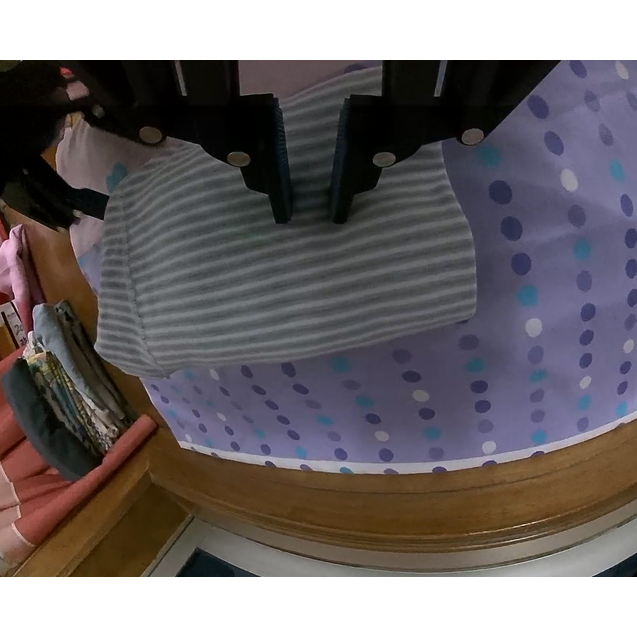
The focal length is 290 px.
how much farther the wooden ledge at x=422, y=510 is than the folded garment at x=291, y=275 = 0.06 m
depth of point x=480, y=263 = 0.14 m
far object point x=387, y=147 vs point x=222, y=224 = point x=222, y=224
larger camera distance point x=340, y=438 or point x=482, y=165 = point x=340, y=438
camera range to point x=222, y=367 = 0.25 m
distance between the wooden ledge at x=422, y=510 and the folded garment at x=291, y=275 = 0.21 m
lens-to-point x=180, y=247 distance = 0.14 m
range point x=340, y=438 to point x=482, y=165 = 0.23 m
